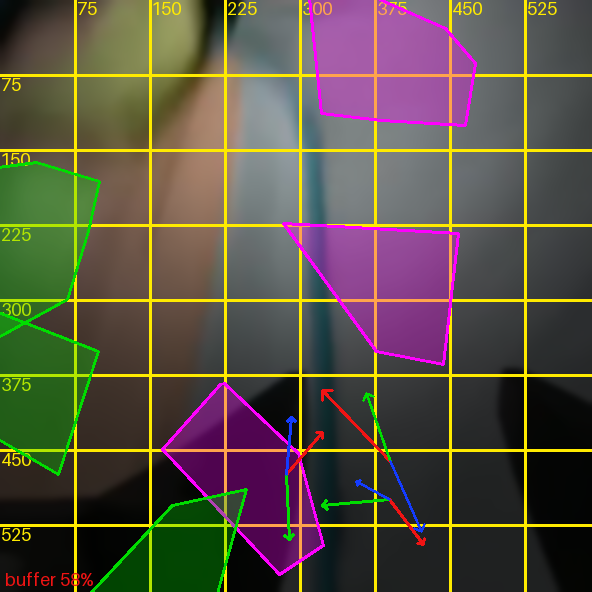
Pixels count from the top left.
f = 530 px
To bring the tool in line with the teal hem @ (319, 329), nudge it left.
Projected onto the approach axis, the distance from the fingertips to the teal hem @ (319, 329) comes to 3.3 inches.
